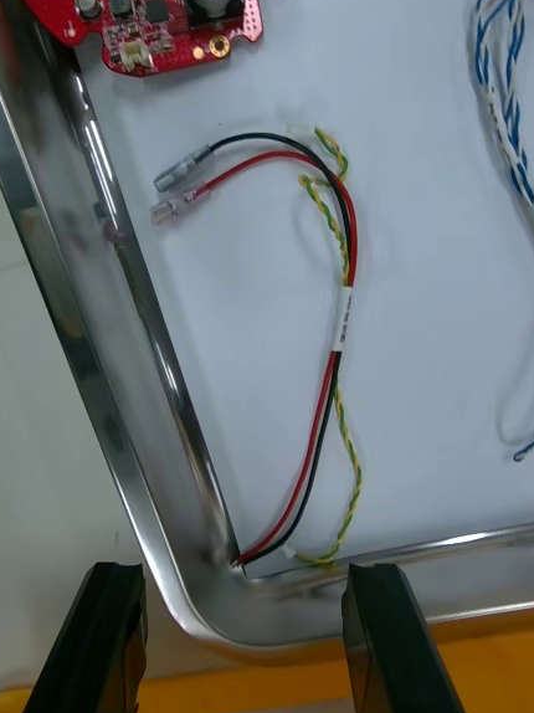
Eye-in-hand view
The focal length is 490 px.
From where this photo was taken, how far away is the spot at 256,81 (inches)? Number only.
Answer: 6.1
Camera distance of the spot at 293,486 (inches)? Number only.
Answer: 7.7
Work out how far the spot at 6,340 is from the camera's viewpoint. [inches] Number only.
Answer: 7.5
Which of these two is further from the camera: the spot at 429,473, the spot at 335,47?
Answer: spot at 429,473
Compute the depth of the spot at 37,230 in camera coordinates. [inches] Number only.
Answer: 5.7
